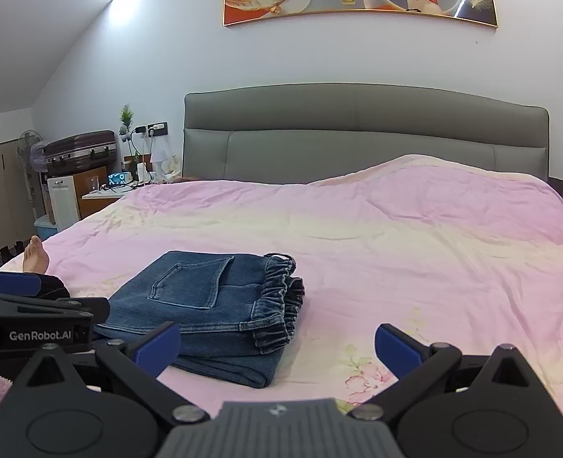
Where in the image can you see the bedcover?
(424, 243)
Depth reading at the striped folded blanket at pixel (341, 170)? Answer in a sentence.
I can't answer that: there isn't a striped folded blanket in the photo.
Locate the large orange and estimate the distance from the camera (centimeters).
I can't tell, because I don't see any large orange.
